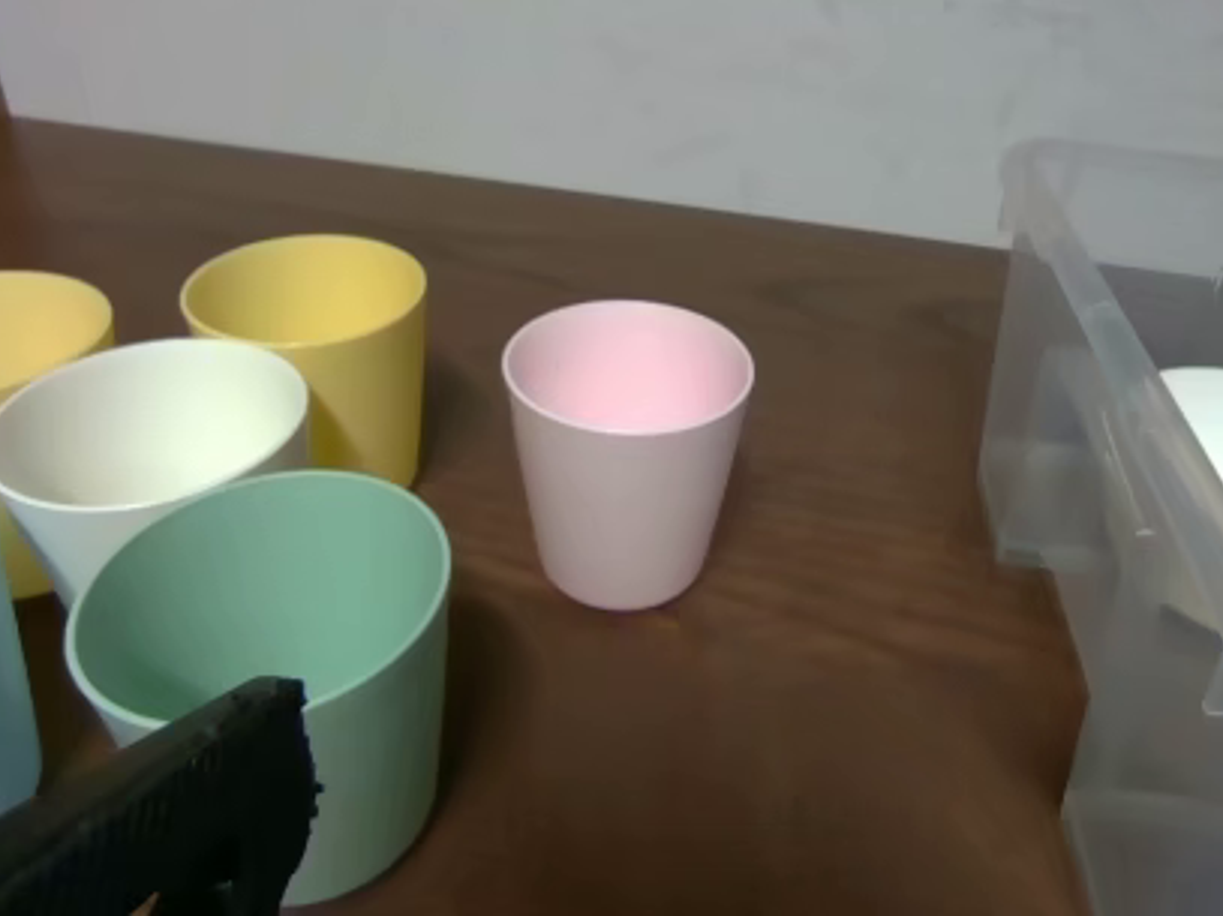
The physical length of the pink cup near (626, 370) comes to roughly 10.1 cm.
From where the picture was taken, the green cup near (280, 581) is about 25.4 cm away.
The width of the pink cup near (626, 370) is 6.6 cm.
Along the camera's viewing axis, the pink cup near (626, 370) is 34.2 cm out.
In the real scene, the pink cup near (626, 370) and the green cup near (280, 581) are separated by 13.1 cm, point to point.
